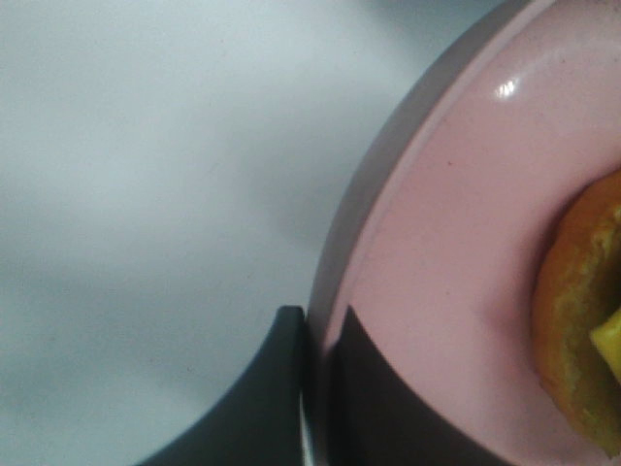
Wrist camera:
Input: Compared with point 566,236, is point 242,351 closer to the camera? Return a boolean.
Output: false
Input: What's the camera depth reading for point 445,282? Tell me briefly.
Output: Measured from the camera, point 445,282 is 4.9 inches away.
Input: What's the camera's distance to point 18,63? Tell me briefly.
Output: The depth of point 18,63 is 7.3 inches.
